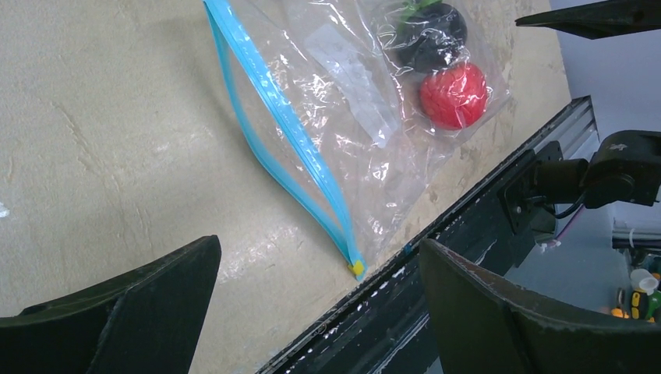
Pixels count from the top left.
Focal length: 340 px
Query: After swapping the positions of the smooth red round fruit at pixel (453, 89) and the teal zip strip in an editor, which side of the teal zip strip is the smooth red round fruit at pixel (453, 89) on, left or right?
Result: left
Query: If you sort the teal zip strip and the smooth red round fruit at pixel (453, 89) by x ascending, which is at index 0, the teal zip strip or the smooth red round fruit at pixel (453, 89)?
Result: the teal zip strip
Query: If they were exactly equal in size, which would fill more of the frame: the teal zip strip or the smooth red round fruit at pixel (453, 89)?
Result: the teal zip strip
